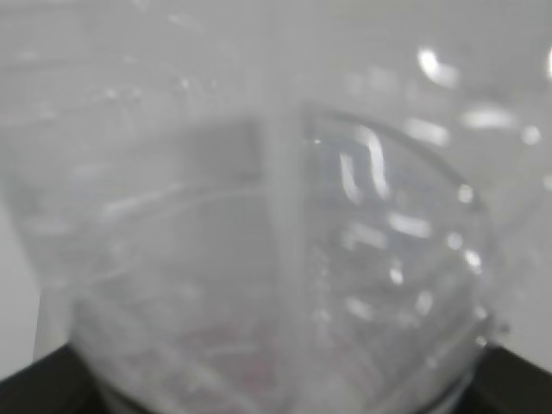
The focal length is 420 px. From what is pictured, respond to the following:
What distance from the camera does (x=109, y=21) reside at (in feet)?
1.337

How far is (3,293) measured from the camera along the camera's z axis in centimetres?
34.8

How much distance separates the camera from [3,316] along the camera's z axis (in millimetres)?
344

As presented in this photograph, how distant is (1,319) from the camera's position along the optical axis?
0.345 metres

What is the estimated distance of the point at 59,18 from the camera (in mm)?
394

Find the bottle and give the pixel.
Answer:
[276,216]
